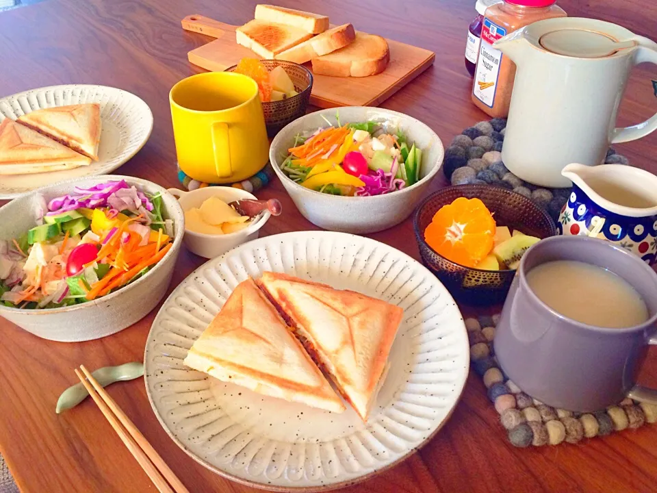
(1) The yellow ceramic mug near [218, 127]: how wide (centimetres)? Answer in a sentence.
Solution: The yellow ceramic mug near [218, 127] has a width of 8 centimetres.
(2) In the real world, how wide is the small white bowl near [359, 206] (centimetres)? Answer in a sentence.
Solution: The breadth of the small white bowl near [359, 206] is about 14 centimetres.
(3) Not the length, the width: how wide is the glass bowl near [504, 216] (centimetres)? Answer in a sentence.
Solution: The real-world width of the glass bowl near [504, 216] is close to 9 centimetres.
